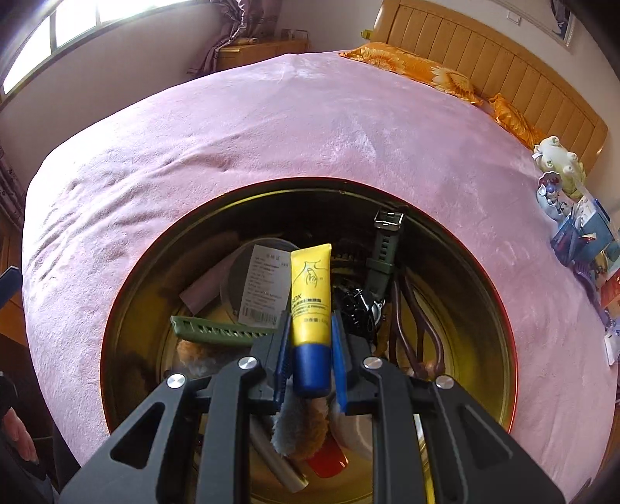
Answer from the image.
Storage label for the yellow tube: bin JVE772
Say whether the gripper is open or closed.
Closed around an object

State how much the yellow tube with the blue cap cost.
I can't tell from the photo what the tube cost.

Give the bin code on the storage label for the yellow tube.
JVE772

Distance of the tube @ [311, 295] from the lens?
I'd say 124 mm.

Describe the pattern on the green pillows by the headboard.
The pillows by the headboard are orange with a pattern, not green.

